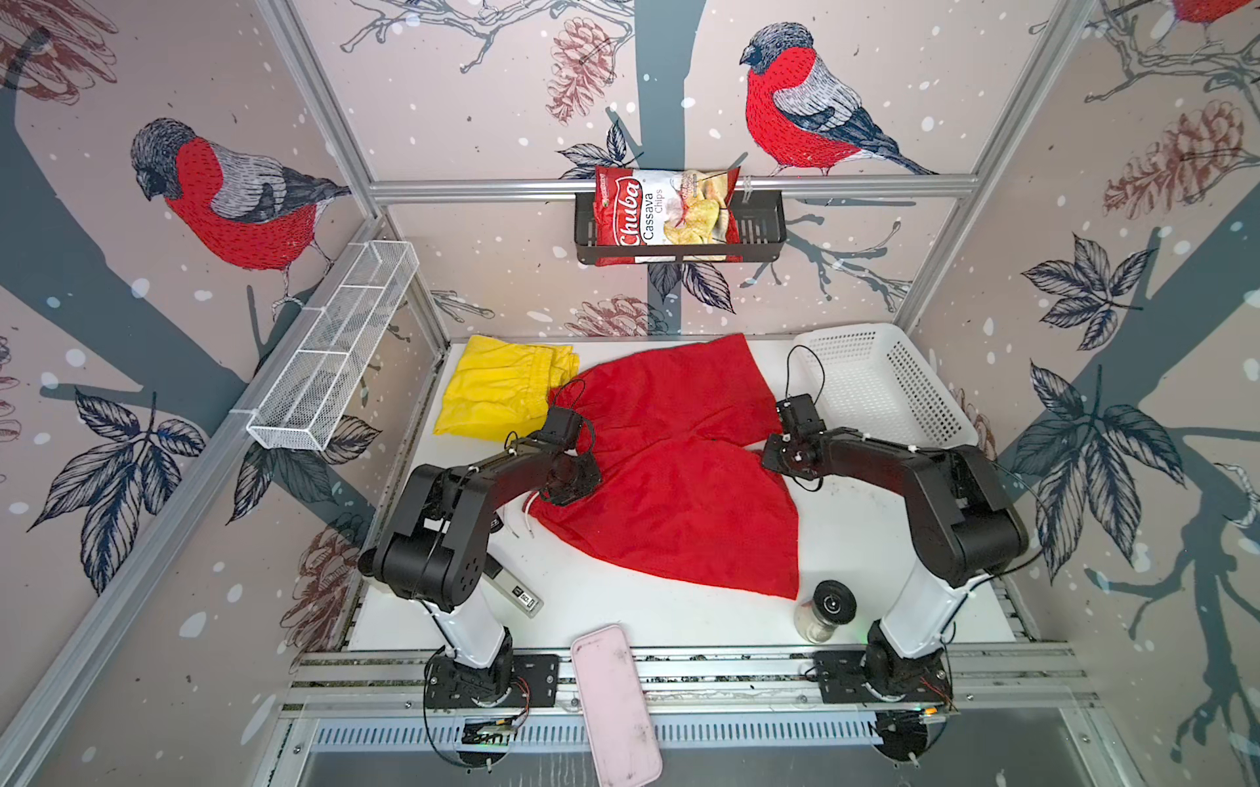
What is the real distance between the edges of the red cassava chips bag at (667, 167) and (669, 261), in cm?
17.0
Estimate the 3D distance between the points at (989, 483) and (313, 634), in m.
1.02
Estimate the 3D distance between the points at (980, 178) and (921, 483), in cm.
76.1
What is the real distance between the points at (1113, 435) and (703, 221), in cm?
72.0
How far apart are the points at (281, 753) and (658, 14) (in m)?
1.27
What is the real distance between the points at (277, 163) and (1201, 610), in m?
1.43
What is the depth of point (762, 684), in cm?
74.9
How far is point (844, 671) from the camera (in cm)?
74.7
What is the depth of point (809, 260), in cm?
114.2
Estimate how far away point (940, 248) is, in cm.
106.9
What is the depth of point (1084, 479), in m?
0.74
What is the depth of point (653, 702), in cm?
72.9
